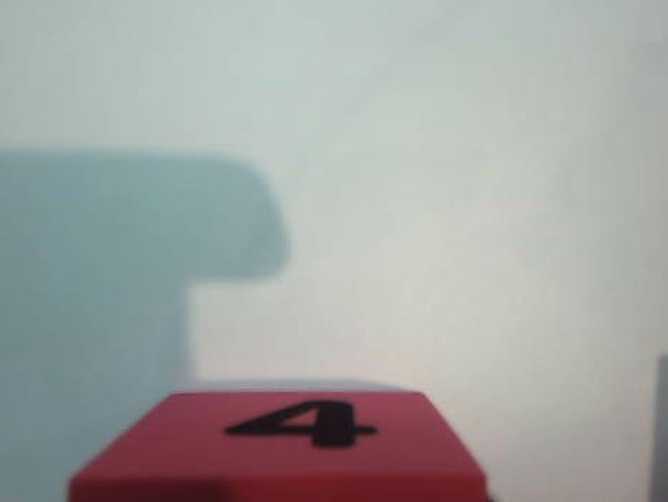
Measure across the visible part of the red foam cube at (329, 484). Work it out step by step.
Real span ≈ 5.2 cm
Opposite edges: (70, 484), (484, 484)
Span in the image = 484 - 70 = 414 px
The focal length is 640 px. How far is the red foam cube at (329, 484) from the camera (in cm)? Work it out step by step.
Distance = focal length * real span / span in the image = 640 * 5.2 / 414 = 8.0 cm
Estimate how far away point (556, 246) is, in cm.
13.5
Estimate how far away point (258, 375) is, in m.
0.130
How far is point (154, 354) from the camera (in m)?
0.129
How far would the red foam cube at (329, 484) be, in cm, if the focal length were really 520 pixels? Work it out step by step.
Distance = focal length * real span / span in the image = 520 * 5.2 / 414 = 6.5 cm
